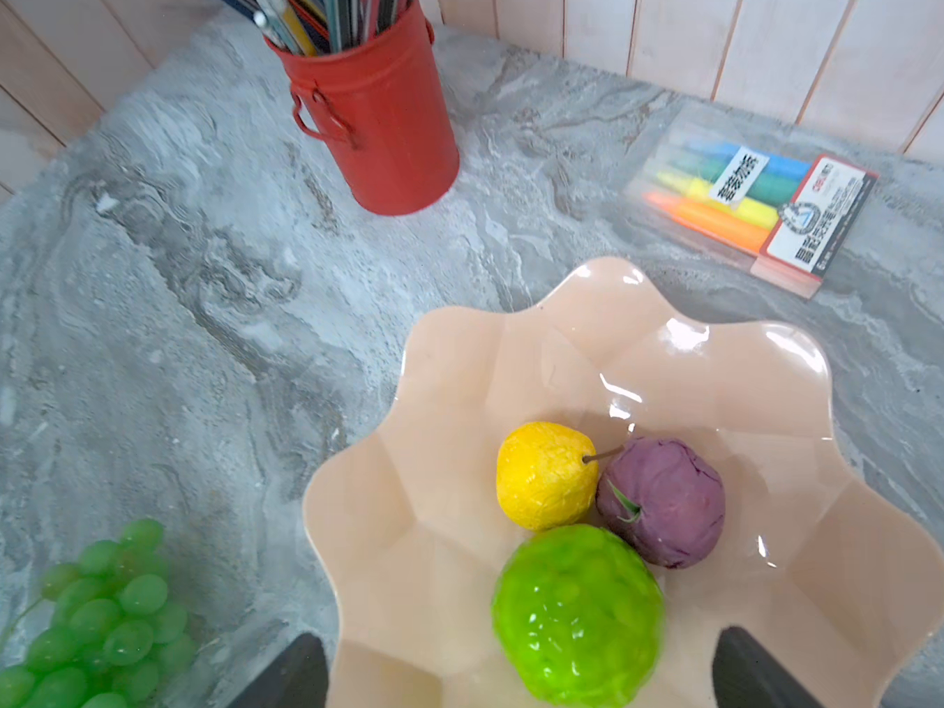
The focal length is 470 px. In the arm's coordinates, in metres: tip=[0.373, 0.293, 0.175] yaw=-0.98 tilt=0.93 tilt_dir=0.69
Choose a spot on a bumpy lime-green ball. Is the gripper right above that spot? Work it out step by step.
Bumpy lime-green ball: pixel (577, 605)
Going straight down, the gripper lands at: (543, 645)
Gap right in the image ≈ 0.013 m
Gap up in the image ≈ 0.013 m
Image right, in the arm's axes = (cos(yaw), sin(yaw)) = (cos(-0.98), sin(-0.98)) = (0.557, -0.830)
Image up, in the arm's axes = (-sin(yaw), cos(yaw)) = (0.830, 0.557)
Move = gap right · image right + gap up · image up = 0.013 · (0.557, -0.830) + 0.013 · (0.830, 0.557) = (0.018, -0.004) m
Goal = tip + move = (0.373, 0.293) + (0.018, -0.004) = (0.391, 0.289) m
Distance to move = √(0.018² + (-0.004)²) = 0.018 m
Lined up (within 0.02 m)? 0.018 < 0.02, so yes
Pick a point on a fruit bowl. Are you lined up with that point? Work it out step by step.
Fruit bowl: pixel (823, 570)
Going straight down, the gripper lands at: (543, 645)
Gap right in the image ≈ 0.118 m
Gap up in the image ≈ 0.025 m
Image right, in the arm's axes = (cos(yaw), sin(yaw)) = (cos(-0.98), sin(-0.98)) = (0.557, -0.830)
Image up, in the arm's axes = (-sin(yaw), cos(yaw)) = (0.830, 0.557)
Move = gap right · image right + gap up · image up = 0.118 · (0.557, -0.830) + 0.025 · (0.830, 0.557) = (0.086, -0.084) m
Goal = tip + move = (0.373, 0.293) + (0.086, -0.084) = (0.459, 0.209) m
Distance to move = √(0.086² + (-0.084)²) = 0.120 m
Lined up (within 0.02 m)? 0.120 ≥ 0.02, so no
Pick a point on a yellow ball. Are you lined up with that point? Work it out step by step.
Yellow ball: pixel (544, 475)
Going straight down, the gripper lands at: (543, 645)
Gap right in the image ≈ 0.001 m
Gap up in the image ≈ 0.064 m
Image right, in the arm's axes = (cos(yaw), sin(yaw)) = (cos(-0.98), sin(-0.98)) = (0.557, -0.830)
Image up, in the arm's axes = (-sin(yaw), cos(yaw)) = (0.830, 0.557)
Move = gap right · image right + gap up · image up = 0.001 · (0.557, -0.830) + 0.064 · (0.830, 0.557) = (0.054, 0.035) m
Goal = tip + move = (0.373, 0.293) + (0.054, 0.035) = (0.427, 0.328) m
Distance to move = √(0.054² + 0.035²) = 0.064 m
Lined up (within 0.02 m)? 0.064 ≥ 0.02, so no
